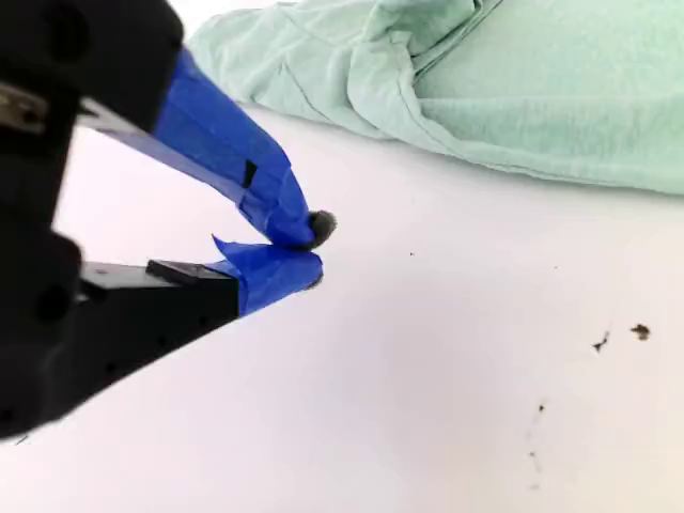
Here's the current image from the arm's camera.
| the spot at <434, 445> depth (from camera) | 15 centimetres. |
